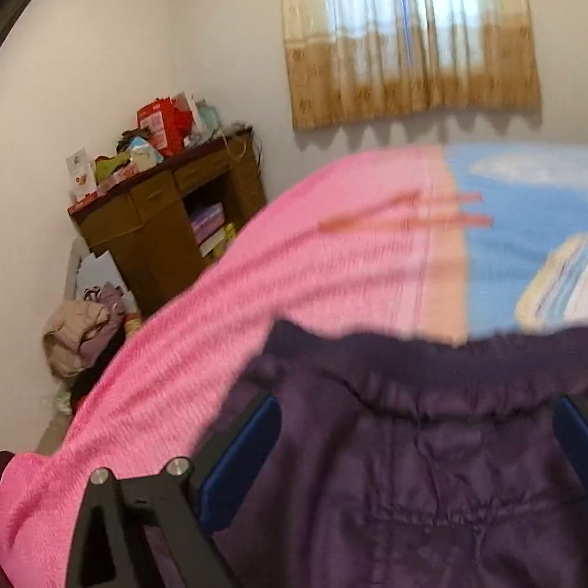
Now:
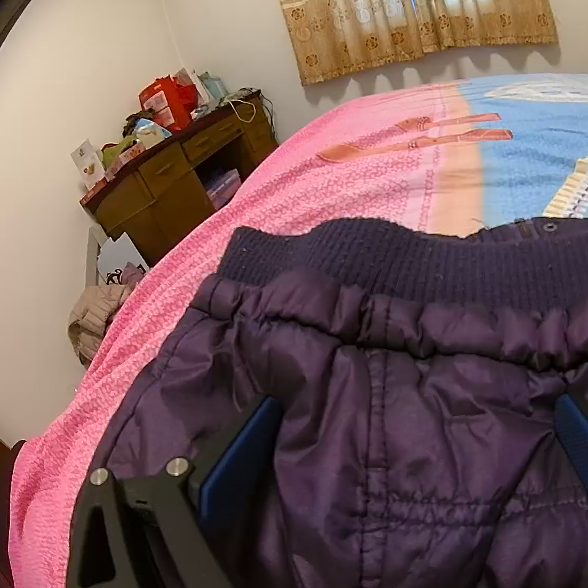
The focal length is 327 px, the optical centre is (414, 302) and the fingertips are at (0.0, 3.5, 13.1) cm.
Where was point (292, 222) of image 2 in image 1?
[301, 296]
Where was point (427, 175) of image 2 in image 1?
[419, 263]
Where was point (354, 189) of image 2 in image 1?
[355, 269]
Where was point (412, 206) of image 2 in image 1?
[407, 295]
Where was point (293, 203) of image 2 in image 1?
[300, 275]
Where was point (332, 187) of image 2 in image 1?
[335, 264]
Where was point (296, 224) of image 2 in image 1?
[306, 299]
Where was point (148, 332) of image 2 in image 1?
[167, 379]
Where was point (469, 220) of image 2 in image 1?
[456, 312]
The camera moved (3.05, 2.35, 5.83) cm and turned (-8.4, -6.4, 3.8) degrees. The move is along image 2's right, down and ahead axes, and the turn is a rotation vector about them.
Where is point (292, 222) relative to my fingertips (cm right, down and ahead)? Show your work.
Match in image 1: (301, 296)
Lens distortion: too large to triangulate
Depth ≈ 28.1 cm
Right of the camera ≈ -11.3 cm
Down from the camera ≈ -7.5 cm
From the fingertips = (right, down, depth) - fingertips = (-11.3, -7.5, 28.1) - (0.0, 3.5, 13.1) = (-11.3, -11.0, 15.0) cm
Between the fingers? no
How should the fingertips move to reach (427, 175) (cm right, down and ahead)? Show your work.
Match in image 1: (419, 263)
Lens distortion: too large to triangulate
Depth ≈ 29.2 cm
Right of the camera ≈ 1.2 cm
Down from the camera ≈ -12.0 cm
From the fingertips = (right, down, depth) - fingertips = (1.2, -12.0, 29.2) - (0.0, 3.5, 13.1) = (1.2, -15.5, 16.1) cm
Between the fingers? no
